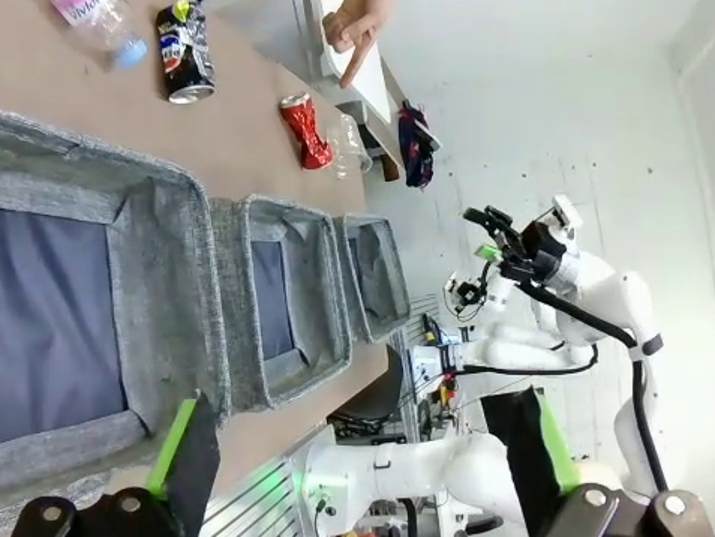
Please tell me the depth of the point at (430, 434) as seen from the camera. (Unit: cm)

Maybe 230 centimetres.

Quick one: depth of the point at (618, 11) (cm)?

It's 268 centimetres away.

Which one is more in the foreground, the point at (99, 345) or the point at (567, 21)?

Looks like the point at (99, 345).

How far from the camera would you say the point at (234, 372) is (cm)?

52 centimetres or so.

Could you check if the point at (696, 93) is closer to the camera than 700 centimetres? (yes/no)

Yes.

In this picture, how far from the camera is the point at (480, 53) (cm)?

Approximately 328 centimetres.

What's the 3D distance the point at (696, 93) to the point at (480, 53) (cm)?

150 centimetres or so.

